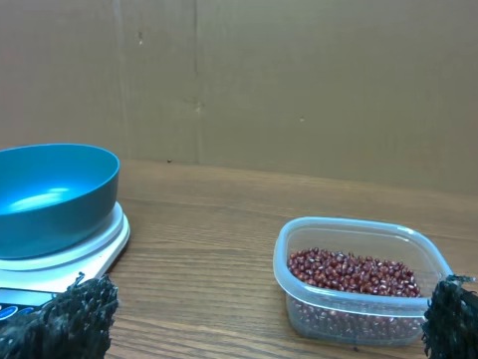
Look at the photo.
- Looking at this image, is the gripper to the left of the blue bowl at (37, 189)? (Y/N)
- N
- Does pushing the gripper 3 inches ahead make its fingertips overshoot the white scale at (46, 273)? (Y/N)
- N
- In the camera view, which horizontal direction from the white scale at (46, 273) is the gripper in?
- right
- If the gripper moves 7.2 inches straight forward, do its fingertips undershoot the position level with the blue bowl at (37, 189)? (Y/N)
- Y
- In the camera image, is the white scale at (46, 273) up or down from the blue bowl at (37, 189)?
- down
